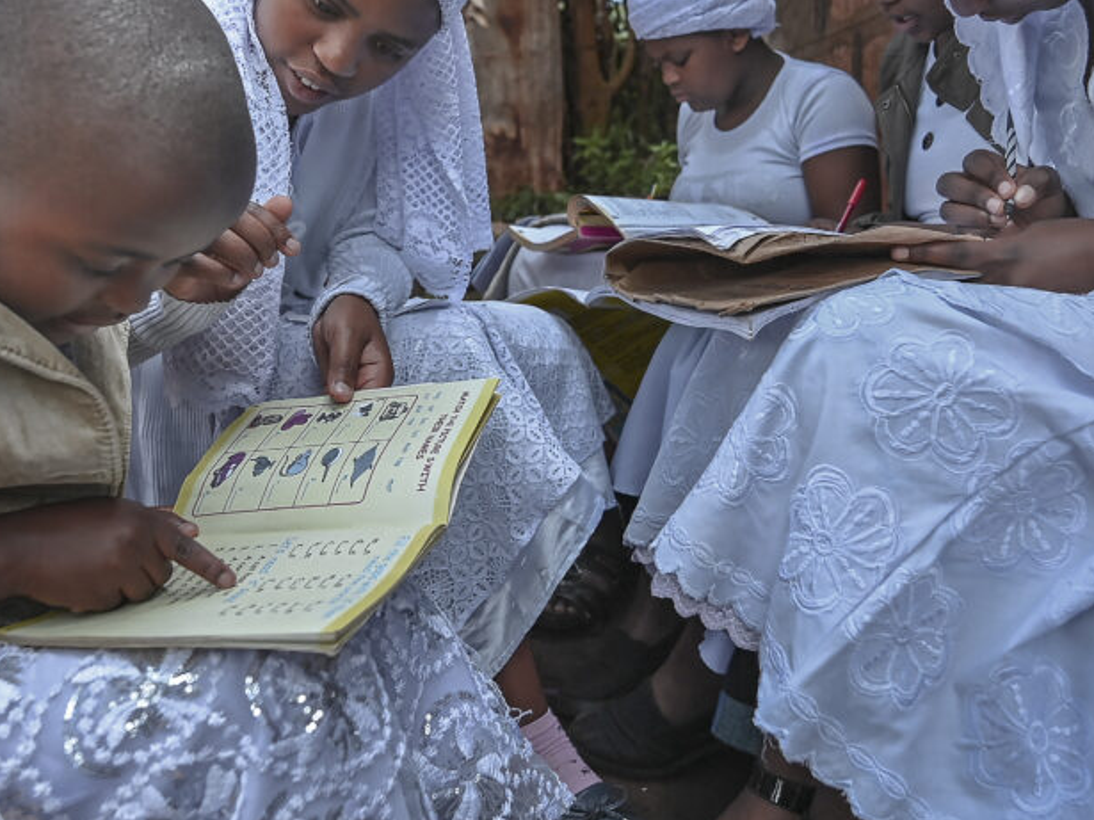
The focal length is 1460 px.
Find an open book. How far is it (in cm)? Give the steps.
Position in the image: (303, 520)
Edges: (16, 643), (493, 397)
Size in pixels = √((493 - 16)² + (643 - 397)²) = 537 px
Real size ≈ 34.7 cm
Distance = focal length · real size / size in pixels = 1460 · 34.7 / 537 = 94.3 cm
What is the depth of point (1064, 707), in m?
0.85
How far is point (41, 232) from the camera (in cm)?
78.8
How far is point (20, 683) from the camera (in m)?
0.78
